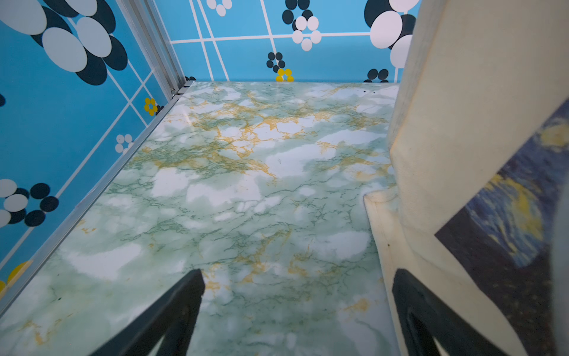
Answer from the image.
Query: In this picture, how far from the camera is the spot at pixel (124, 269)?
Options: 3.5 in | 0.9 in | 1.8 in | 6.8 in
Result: 6.8 in
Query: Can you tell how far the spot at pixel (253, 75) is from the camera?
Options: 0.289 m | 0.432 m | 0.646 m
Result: 0.432 m
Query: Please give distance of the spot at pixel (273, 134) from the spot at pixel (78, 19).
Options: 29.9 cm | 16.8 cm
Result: 29.9 cm
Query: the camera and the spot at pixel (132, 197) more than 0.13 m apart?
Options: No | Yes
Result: Yes
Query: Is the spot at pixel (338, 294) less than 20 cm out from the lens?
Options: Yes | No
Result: Yes
